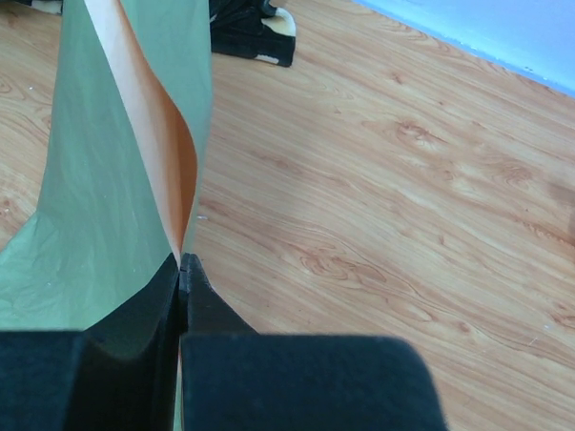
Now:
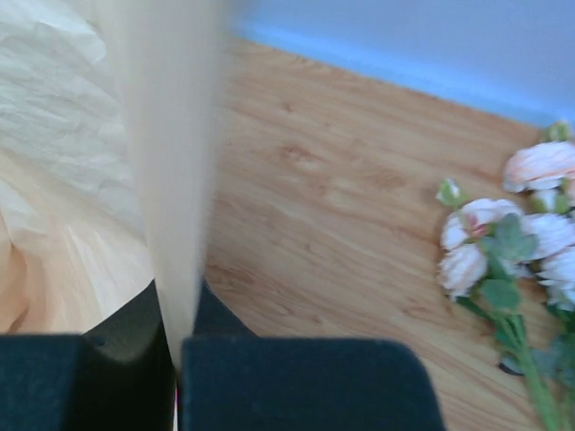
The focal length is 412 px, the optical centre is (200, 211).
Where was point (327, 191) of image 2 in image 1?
[452, 177]
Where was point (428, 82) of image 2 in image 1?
[537, 70]
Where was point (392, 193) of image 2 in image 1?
[520, 184]
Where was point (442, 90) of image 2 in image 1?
[552, 79]
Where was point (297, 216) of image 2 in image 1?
[425, 204]
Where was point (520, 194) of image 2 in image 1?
out of view
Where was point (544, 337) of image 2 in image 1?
out of view
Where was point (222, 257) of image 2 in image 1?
[346, 248]
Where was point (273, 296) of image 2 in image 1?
[410, 297]
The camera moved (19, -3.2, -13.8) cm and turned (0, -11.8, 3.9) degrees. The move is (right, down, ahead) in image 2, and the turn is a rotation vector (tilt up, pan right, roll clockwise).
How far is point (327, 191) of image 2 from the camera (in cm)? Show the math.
In image 1: (452, 177)
Lens distortion: small
Corrected for the turn = (452, 177) rotated by (0, 11.8, -3.9) degrees = (584, 148)
Disparity in x = 584 − 327 = 257 px
Pixels from centre = 584 − 200 = 384 px
Depth = (focal length × move right − pixels from centre × move ahead) ÷ disparity = (412 × 19 − 384 × (-13.8)) ÷ 257 = (7828 − (-5299.2)) ÷ 257 = 13127.2 ÷ 257 = 51.1 cm
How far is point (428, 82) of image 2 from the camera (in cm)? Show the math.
In image 1: (537, 70)
Lens distortion: small
Corrected for the turn = (537, 70) rotated by (0, 11.8, -3.9) degrees = (696, 7)
Disparity in x = 696 − 428 = 268 px
Pixels from centre = 696 − 200 = 496 px
Depth = (focal length × move right − pixels from centre × move ahead) ÷ disparity = (412 × 19 − 496 × (-13.8)) ÷ 268 = (7828 − (-6844.8)) ÷ 268 = 14672.8 ÷ 268 = 54.7 cm
